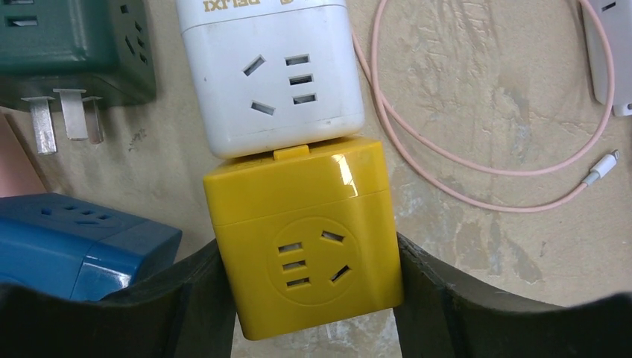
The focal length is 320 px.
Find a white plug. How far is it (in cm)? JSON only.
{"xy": [270, 55], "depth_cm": 10.0}
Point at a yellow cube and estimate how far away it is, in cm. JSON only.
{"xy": [299, 199], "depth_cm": 9.8}
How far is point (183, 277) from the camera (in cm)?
8.8
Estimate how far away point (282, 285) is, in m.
0.10
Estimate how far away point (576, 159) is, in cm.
19.6
